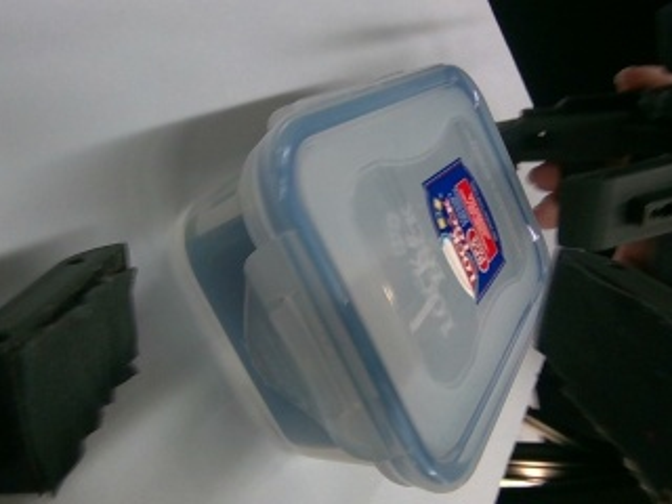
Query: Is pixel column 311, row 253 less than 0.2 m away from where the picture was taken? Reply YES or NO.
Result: YES
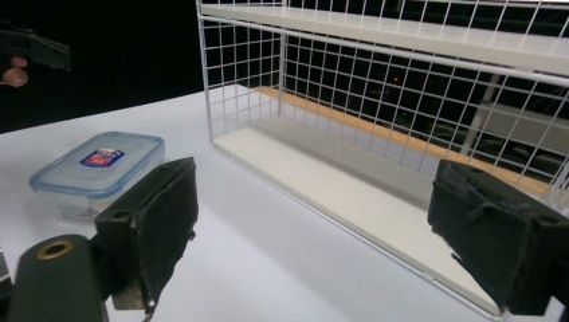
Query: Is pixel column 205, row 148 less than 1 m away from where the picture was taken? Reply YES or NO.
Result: YES
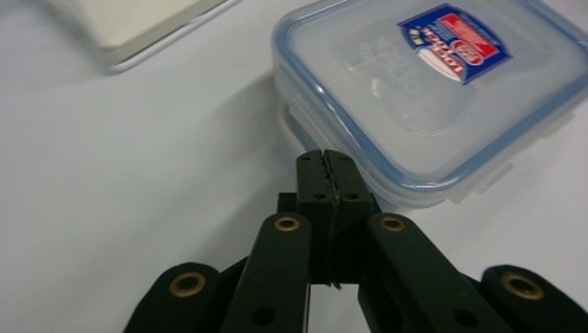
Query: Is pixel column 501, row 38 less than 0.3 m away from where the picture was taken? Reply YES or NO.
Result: YES
